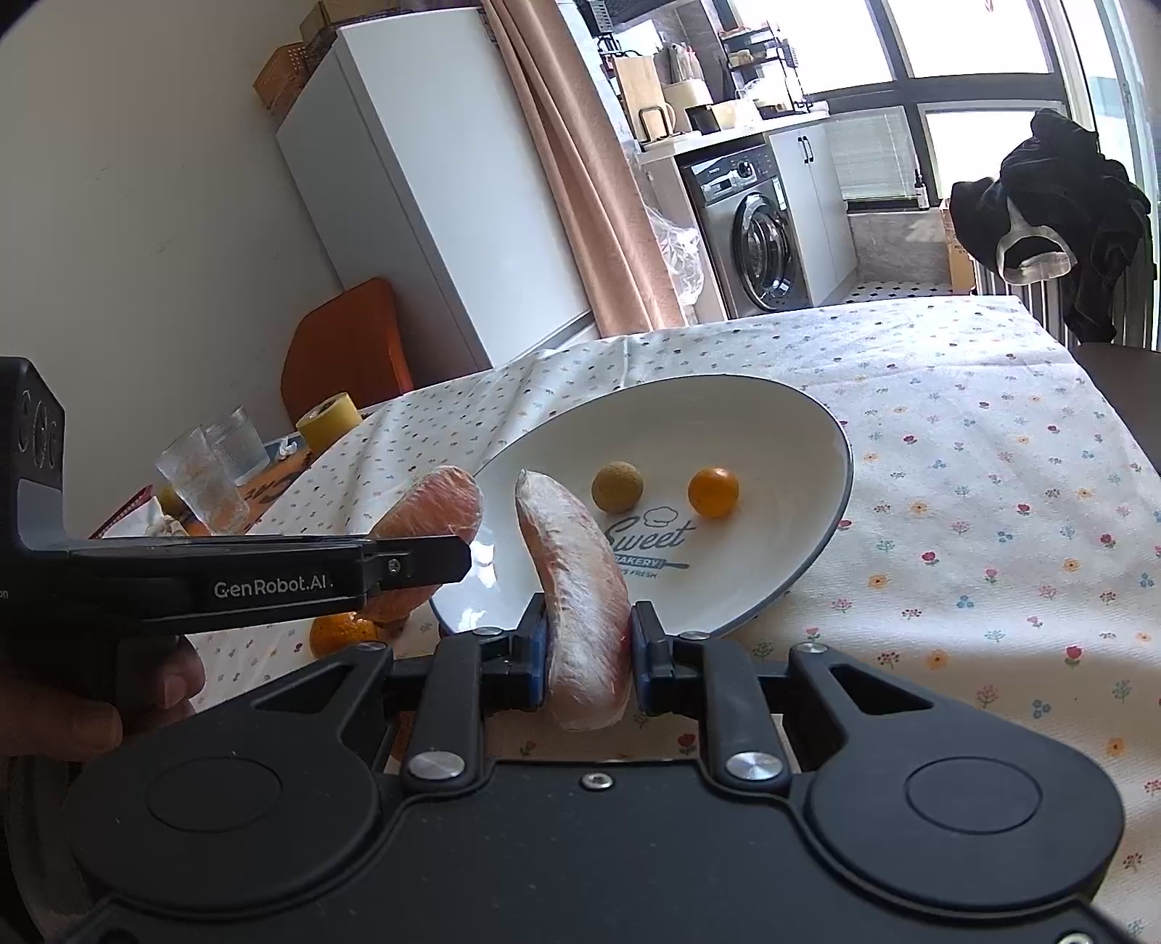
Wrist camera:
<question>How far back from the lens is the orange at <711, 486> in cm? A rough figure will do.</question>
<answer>25 cm</answer>
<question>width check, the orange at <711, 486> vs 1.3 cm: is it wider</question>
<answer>Yes</answer>
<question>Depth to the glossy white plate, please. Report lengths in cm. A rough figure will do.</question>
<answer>23 cm</answer>
